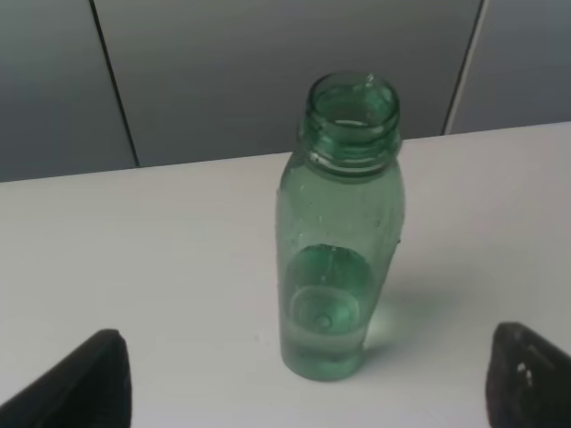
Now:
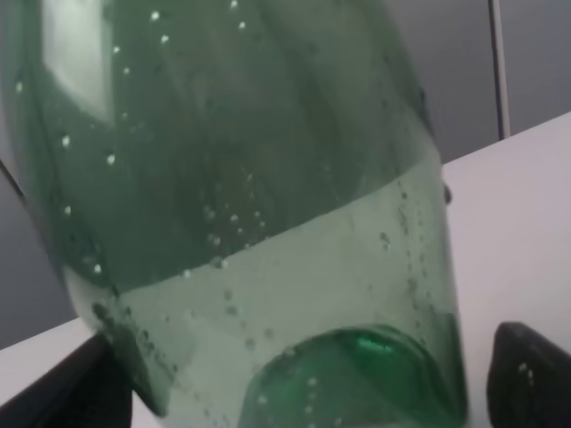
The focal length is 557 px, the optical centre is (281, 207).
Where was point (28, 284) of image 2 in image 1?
[90, 126]
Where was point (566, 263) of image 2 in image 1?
[444, 236]
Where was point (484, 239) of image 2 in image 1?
[408, 207]
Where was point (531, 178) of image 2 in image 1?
[447, 177]
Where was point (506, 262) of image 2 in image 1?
[414, 225]
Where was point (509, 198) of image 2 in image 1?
[431, 186]
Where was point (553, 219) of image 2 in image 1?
[448, 208]
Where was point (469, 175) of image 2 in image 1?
[414, 161]
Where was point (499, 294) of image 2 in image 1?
[404, 242]
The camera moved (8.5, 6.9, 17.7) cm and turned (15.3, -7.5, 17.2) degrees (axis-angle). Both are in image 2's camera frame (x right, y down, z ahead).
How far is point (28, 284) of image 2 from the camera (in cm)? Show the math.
In image 1: (90, 126)
Lens distortion: small
Corrected for the turn = (90, 126) rotated by (-15.3, 7.5, -17.2) degrees = (174, 322)
Parallax in x = 174 - 28 = 146 px
Pixels from centre = 174 - 281 = -107 px
Depth = (focal length * move right - pixels from centre * move ahead) / parallax = (557 * 8.5 - (-107) * 17.7) / 146 = (4734.5 - (-1893.9)) / 146 = 6628.4 / 146 = 45.4 cm
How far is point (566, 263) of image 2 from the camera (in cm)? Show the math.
In image 1: (444, 236)
Lens distortion: small
Corrected for the turn = (444, 236) rotated by (-15.3, 7.5, -17.2) degrees = (559, 327)
Parallax in y = 327 - 263 = 64 px
Pixels from centre = 327 - 207 = 120 px
Depth = (focal length * move down - pixels from centre * move ahead) / parallax = (557 * 6.9 - 120 * 17.7) / 64 = (3843.3 - 2124) / 64 = 1719.3 / 64 = 26.9 cm
